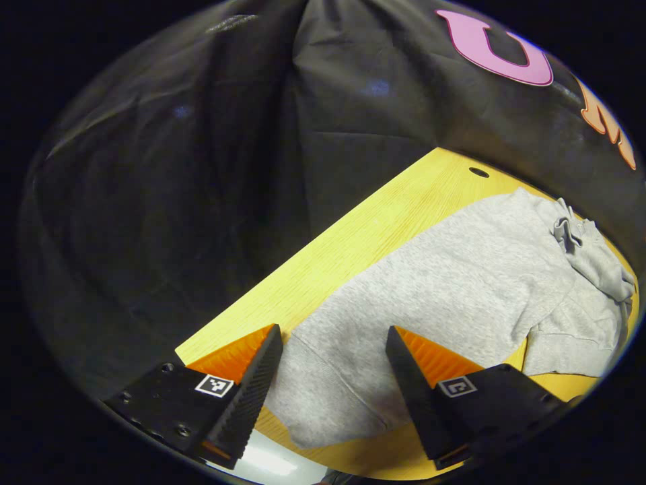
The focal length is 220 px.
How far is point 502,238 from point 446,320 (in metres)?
0.167

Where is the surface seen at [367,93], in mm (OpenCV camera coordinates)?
(108, -441, 424)

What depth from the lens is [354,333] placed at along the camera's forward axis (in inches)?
5.49

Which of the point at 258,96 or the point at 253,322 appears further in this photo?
the point at 258,96

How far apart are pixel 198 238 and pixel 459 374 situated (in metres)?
0.485

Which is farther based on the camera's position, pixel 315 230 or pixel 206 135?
pixel 315 230

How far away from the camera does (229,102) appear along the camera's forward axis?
0.311 metres

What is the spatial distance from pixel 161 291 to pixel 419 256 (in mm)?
494

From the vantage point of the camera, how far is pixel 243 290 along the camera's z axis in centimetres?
60.7

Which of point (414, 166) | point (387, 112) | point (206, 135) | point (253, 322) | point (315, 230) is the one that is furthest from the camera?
point (315, 230)

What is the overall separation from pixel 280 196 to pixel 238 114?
300mm

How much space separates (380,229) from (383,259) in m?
0.057

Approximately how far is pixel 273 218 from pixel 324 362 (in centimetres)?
53.9

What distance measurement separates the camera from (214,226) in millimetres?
439

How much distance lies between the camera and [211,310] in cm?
51.6

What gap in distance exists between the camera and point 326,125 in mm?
518

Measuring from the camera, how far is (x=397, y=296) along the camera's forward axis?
0.161 meters

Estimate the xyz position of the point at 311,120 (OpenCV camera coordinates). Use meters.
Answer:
(-0.037, -0.389, 0.515)

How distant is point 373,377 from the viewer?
111 mm

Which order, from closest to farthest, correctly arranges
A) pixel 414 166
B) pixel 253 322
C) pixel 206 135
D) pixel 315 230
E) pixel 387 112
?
1. pixel 253 322
2. pixel 206 135
3. pixel 414 166
4. pixel 387 112
5. pixel 315 230

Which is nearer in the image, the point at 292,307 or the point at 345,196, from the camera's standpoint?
the point at 292,307

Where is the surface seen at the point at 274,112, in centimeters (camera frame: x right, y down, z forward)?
(-12.3, -35.9, 42.9)

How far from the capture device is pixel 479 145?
404 millimetres
